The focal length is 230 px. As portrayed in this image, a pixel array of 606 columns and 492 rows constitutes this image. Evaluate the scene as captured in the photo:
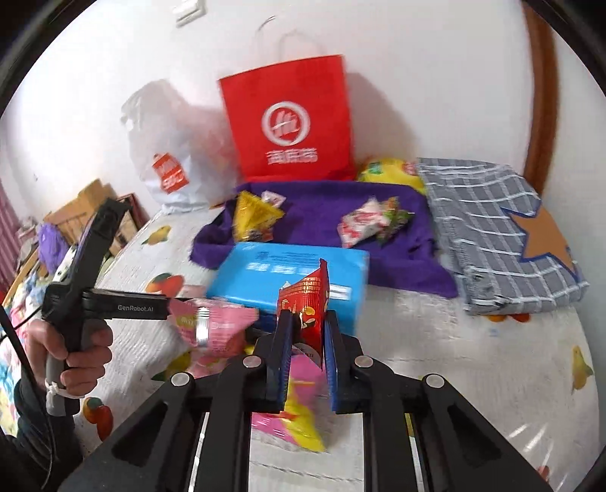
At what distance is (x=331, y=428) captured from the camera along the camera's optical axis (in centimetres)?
15.7

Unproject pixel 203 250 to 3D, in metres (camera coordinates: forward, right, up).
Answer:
(0.318, -0.151, 0.011)

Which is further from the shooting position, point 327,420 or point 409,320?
point 409,320

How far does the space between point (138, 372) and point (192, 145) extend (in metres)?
0.406

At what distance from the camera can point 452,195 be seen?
0.328 metres

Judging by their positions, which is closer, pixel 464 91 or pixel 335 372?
pixel 335 372

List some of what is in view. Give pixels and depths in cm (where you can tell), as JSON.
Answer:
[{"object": "red snack packet", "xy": [305, 299], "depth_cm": 12.7}, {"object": "star", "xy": [547, 237]}, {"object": "red paper bag", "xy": [291, 117], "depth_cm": 35.3}, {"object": "white plastic bag", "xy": [166, 159], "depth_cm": 39.7}]

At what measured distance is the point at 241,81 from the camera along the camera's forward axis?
31.2cm

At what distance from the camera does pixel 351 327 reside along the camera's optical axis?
185 mm

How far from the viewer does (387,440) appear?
1.70 inches

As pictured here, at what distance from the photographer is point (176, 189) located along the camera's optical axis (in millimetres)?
449

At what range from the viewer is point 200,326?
0.558ft

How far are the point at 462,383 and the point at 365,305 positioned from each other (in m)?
0.139

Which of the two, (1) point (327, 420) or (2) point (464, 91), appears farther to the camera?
(2) point (464, 91)

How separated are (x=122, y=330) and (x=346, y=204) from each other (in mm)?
430

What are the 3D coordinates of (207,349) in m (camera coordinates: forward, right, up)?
(0.168, -0.082, -0.076)

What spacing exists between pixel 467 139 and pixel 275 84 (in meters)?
0.419

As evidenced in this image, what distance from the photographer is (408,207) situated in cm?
34.8
